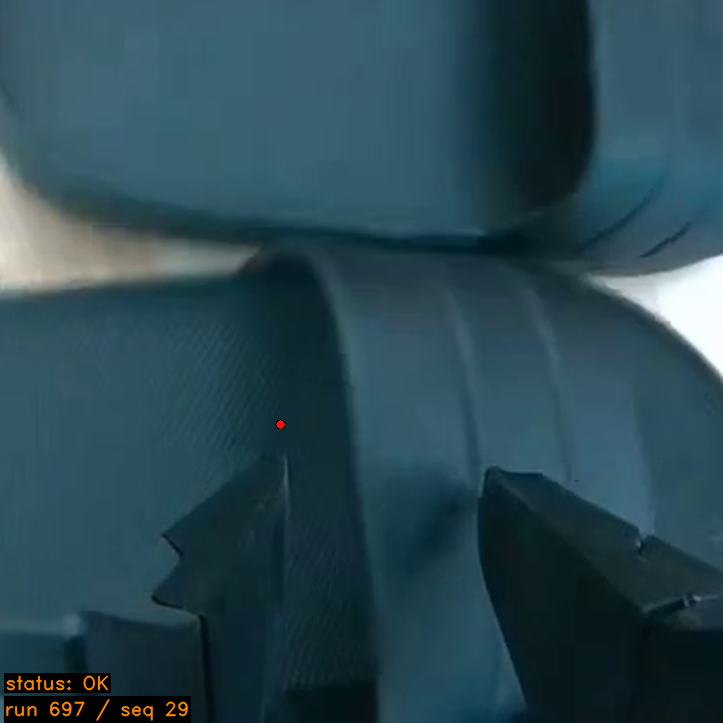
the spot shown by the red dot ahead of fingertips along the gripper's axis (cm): 2.2
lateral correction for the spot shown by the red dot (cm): left: 1.8
